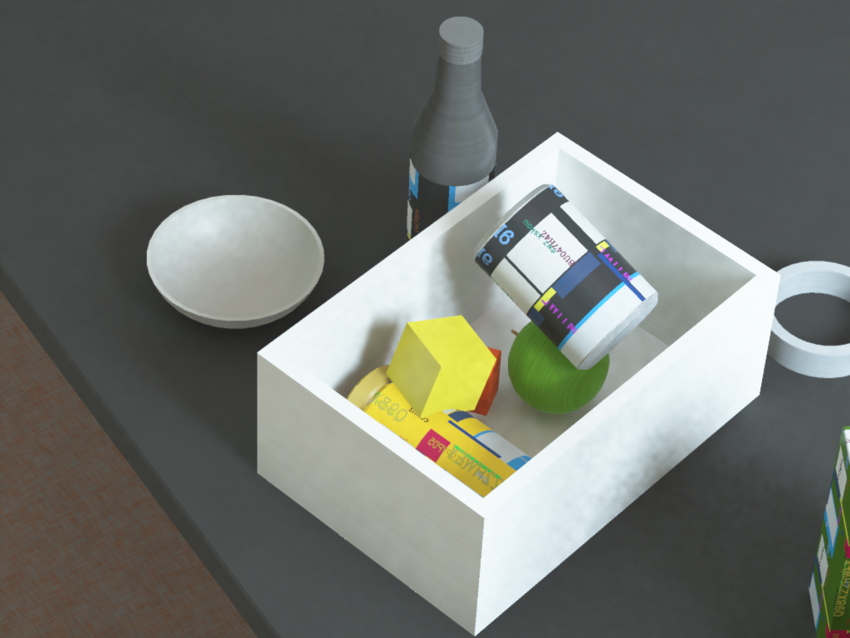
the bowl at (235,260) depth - 2.21 m
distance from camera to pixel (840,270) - 2.20 m
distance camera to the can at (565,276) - 2.01 m
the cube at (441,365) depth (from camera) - 2.00 m
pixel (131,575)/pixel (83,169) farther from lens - Pixel (131,575)
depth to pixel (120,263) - 2.21 m
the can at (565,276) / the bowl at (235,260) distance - 0.30 m
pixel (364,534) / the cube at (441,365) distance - 0.12 m
